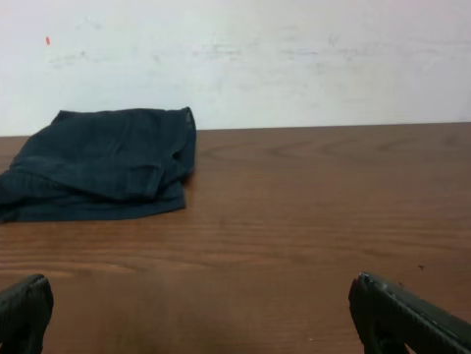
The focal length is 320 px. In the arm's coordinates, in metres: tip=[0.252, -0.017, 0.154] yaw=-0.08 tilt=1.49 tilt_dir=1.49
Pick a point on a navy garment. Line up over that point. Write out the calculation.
Navy garment: at (100, 168)
Going straight down, the gripper lands: below the picture
Offset right in the picture ≈ -0.120 m
Offset up in the picture ≈ 0.268 m
Picture right, in the arm's axes = (cos(yaw), sin(yaw)) = (cos(-0.08), sin(-0.08)) = (0.997, -0.080)
Picture up, in the arm's axes = (-sin(yaw), cos(yaw)) = (0.080, 0.997)
Move = offset right * picture right + offset up * picture up = -0.120 * (0.997, -0.080) + 0.268 * (0.080, 0.997) = (-0.098, 0.277) m
Goal = tip + move = (0.252, -0.017) + (-0.098, 0.277) = (0.154, 0.260) m
Length of the move = sqrt((-0.098)^2 + 0.277^2) = 0.294 m
Lined up to begin with (within 0.02 m)? 0.294 >= 0.02, so no
